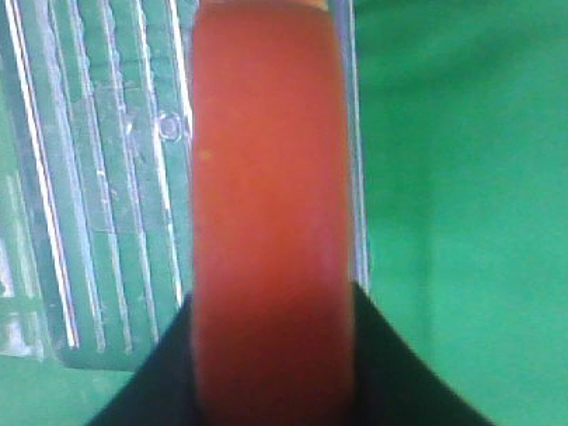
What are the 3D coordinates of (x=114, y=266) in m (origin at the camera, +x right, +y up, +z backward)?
(-0.061, -0.019, -0.254)

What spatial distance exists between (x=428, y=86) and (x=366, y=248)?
0.056m

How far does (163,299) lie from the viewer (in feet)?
0.835

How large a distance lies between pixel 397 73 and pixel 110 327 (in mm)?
140

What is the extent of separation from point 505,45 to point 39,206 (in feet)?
0.544

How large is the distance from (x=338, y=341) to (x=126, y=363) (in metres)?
0.203

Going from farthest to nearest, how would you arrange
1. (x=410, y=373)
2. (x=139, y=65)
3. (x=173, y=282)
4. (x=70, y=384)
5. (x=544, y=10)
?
(x=70, y=384) → (x=173, y=282) → (x=139, y=65) → (x=544, y=10) → (x=410, y=373)

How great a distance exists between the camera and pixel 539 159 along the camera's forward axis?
0.693 ft

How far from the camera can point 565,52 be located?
0.652ft

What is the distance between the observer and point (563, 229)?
217mm

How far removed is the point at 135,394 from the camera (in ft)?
0.281

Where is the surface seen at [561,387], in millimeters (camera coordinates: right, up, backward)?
(89, -55, -235)

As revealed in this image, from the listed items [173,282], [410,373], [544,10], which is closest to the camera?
[410,373]

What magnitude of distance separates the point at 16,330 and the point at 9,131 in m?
0.080

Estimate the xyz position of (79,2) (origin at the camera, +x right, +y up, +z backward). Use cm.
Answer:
(-6.6, 6.8, -22.1)

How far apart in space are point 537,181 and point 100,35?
145 mm

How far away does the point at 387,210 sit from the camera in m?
0.227

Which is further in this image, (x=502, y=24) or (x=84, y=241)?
(x=84, y=241)

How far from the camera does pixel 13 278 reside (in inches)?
10.43

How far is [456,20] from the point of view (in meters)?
0.202

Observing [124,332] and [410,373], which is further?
[124,332]

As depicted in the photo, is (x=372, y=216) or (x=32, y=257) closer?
(x=372, y=216)

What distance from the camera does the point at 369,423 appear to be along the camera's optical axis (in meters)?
0.082
